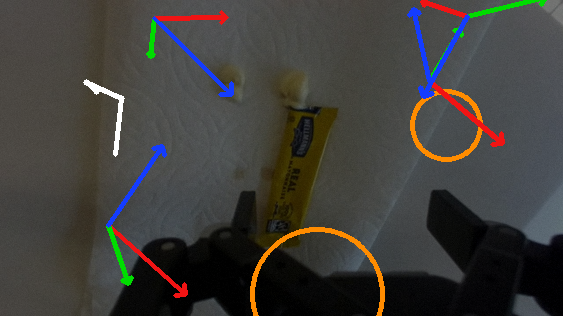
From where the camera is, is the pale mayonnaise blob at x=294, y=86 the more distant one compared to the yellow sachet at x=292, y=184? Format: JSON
{"answer": false}
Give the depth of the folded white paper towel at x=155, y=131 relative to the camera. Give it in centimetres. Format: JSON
{"answer_cm": 16.3}
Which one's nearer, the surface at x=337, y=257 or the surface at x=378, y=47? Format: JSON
{"answer": "surface at x=378, y=47"}
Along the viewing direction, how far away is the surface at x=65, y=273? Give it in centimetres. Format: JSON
{"answer_cm": 19.3}
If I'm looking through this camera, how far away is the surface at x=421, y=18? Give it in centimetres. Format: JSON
{"answer_cm": 15.0}
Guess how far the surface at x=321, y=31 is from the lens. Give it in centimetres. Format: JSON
{"answer_cm": 15.0}
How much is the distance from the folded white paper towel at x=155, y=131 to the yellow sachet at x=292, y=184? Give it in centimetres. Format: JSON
{"answer_cm": 7.7}
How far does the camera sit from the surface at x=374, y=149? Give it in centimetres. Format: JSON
{"answer_cm": 18.2}
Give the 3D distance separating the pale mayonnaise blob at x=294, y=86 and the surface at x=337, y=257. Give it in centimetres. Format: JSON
{"answer_cm": 12.6}
